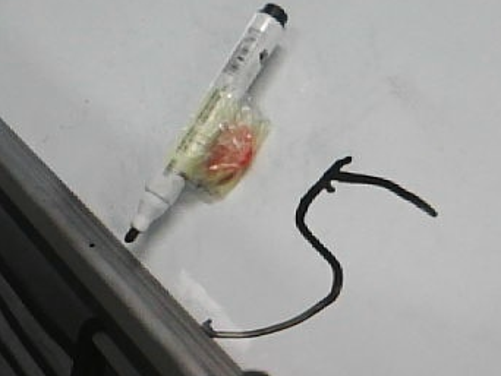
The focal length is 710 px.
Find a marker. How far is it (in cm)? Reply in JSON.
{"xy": [264, 31], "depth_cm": 34.7}
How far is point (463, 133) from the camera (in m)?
0.296
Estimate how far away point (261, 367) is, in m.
0.299
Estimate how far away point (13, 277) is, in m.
0.544
